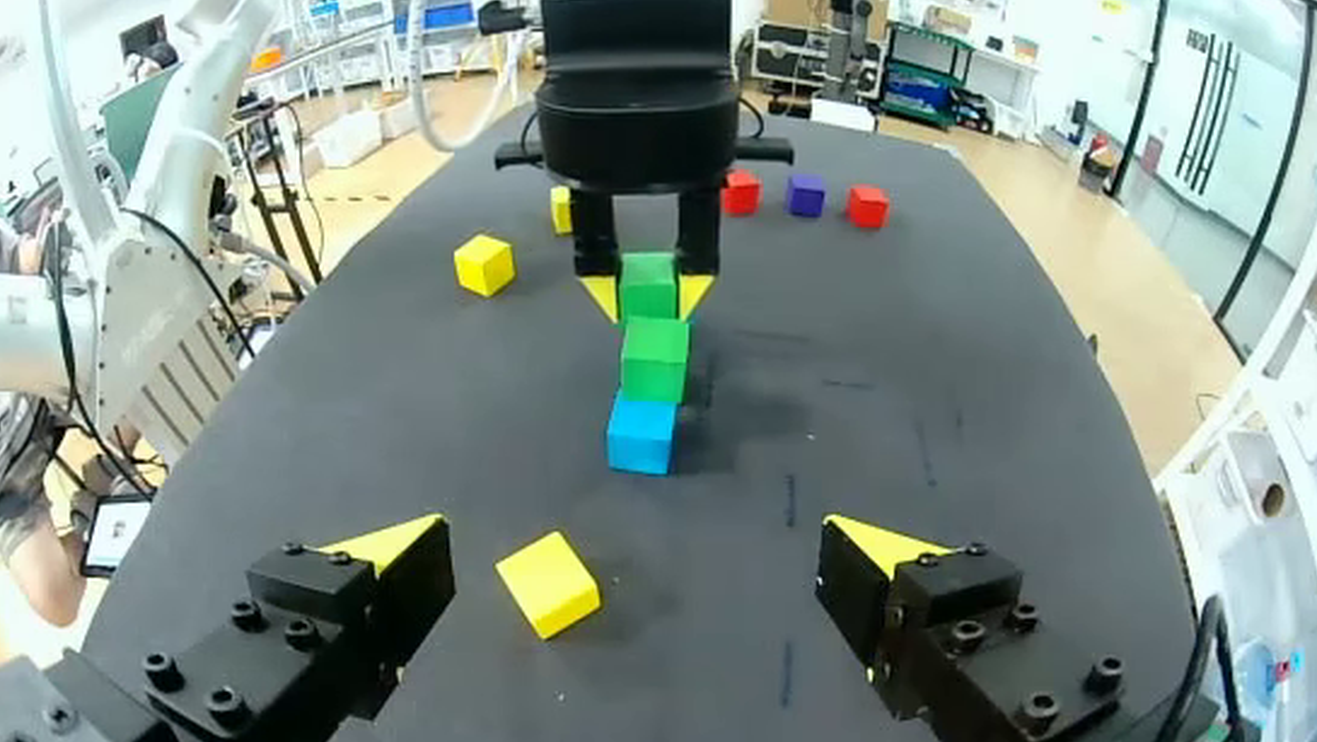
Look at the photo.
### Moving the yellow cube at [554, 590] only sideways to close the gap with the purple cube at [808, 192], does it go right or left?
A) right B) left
A)

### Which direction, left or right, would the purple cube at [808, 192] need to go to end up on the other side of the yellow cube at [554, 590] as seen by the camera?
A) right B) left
B)

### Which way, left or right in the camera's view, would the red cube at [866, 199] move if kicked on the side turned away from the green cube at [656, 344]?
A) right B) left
B)

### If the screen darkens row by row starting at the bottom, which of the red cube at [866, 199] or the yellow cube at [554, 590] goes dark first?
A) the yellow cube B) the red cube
A)

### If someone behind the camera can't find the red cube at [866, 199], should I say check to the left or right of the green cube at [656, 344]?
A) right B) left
A)

